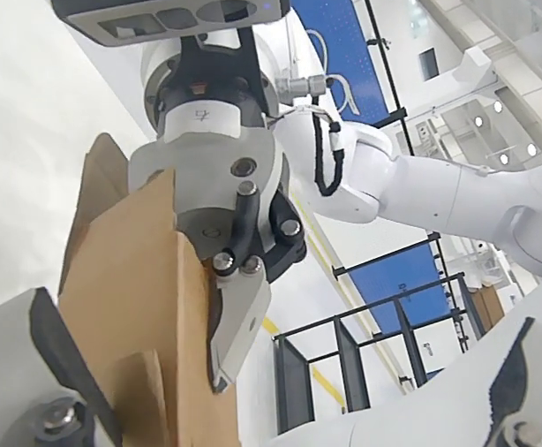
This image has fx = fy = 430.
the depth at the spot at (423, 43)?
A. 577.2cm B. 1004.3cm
A
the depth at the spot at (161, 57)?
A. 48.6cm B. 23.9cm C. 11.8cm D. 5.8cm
B
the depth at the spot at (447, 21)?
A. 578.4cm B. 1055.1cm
A
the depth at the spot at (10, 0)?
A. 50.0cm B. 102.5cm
A
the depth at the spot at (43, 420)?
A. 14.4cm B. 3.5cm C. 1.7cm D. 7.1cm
D
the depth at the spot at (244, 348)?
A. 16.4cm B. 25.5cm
A
